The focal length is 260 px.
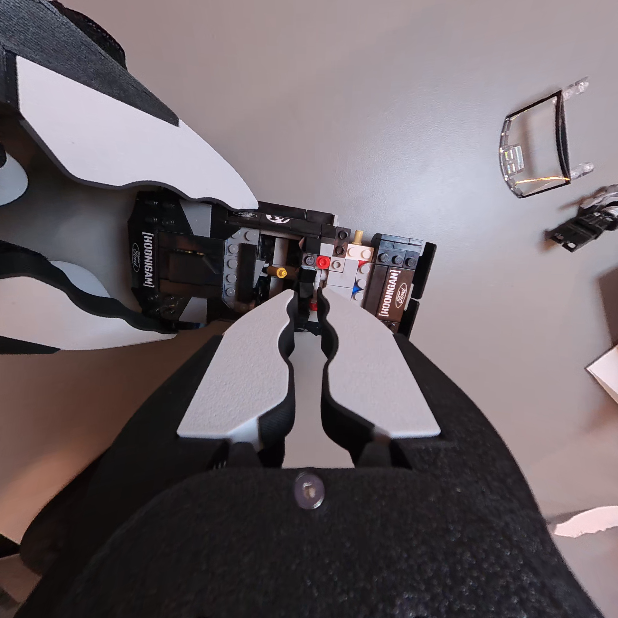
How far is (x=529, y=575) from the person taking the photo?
4.0cm

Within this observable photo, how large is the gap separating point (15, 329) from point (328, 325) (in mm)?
120

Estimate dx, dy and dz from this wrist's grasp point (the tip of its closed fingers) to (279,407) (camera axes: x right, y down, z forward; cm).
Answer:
(-0.8, 3.4, -7.5)

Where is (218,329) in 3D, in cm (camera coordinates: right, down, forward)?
(-6.2, 1.4, 17.9)

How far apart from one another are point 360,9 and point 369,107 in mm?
41

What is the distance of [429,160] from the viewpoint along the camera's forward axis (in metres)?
0.154

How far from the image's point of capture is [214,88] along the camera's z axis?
0.445ft

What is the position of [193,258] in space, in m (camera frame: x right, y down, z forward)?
(-0.060, -0.026, 0.134)

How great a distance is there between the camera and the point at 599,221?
0.160m

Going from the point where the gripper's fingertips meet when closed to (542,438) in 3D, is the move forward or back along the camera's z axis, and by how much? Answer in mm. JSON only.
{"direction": "forward", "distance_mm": 90}

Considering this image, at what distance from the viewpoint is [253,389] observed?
7.4 cm

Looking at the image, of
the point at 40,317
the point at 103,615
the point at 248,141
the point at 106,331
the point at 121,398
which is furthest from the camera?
the point at 121,398

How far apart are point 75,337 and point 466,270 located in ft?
0.738

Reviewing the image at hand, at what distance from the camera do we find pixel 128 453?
0.059 metres

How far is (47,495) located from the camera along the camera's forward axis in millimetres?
214

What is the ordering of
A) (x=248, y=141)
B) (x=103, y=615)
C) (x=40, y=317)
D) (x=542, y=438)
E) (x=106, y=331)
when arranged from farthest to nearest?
1. (x=542, y=438)
2. (x=248, y=141)
3. (x=106, y=331)
4. (x=40, y=317)
5. (x=103, y=615)

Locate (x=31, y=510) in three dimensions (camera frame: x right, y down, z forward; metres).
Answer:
(-0.234, 0.169, 0.219)

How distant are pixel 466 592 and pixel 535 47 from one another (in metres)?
0.230

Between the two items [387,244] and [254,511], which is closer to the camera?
[254,511]

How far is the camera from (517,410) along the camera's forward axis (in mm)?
222

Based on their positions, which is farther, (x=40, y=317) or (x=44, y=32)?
(x=40, y=317)

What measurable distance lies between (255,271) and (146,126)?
2.88 inches

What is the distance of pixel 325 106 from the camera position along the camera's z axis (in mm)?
141

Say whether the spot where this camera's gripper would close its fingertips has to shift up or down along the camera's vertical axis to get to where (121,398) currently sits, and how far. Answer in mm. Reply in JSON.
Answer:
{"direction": "down", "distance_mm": 74}

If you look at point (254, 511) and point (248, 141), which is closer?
point (254, 511)

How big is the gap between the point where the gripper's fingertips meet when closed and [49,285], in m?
0.109

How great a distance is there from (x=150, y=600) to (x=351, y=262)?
0.137 m
